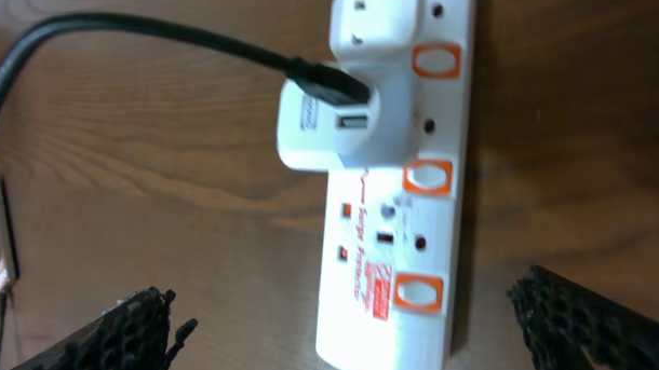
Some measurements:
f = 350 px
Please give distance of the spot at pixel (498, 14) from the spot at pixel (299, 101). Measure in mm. 108
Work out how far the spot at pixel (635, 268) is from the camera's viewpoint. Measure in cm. 14.1
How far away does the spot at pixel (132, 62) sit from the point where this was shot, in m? 0.344
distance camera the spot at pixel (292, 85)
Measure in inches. 6.5
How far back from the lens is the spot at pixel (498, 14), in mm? 172
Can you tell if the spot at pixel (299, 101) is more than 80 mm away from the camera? Yes.
